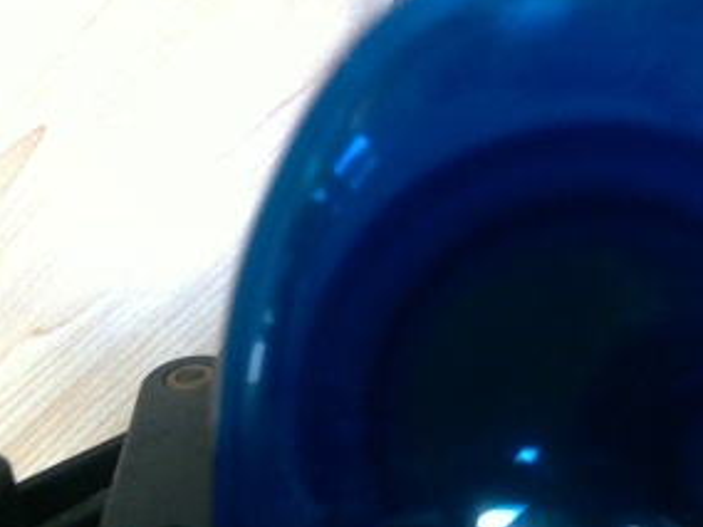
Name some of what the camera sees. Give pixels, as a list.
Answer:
- bottle (573, 278)

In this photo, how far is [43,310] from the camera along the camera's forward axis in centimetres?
20.7

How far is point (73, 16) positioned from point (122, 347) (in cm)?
12.2

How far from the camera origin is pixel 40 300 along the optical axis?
208mm

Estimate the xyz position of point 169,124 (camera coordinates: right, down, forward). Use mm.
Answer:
(-64, -50, 199)

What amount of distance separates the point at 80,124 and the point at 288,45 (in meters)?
0.081

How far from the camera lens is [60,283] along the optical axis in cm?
20.6

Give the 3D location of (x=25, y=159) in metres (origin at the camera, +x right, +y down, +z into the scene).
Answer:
(-0.118, -0.038, 0.208)

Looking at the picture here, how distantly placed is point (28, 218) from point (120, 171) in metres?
0.039

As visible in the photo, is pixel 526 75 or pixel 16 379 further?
pixel 16 379

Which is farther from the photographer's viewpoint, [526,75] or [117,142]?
[117,142]

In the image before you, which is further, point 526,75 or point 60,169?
point 60,169

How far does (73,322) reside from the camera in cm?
20.6

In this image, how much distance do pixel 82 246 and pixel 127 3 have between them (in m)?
0.089

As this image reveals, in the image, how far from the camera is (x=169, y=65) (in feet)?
0.653

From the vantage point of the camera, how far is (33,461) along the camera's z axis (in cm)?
20.9

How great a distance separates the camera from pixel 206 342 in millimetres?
197

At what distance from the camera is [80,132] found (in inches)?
8.05
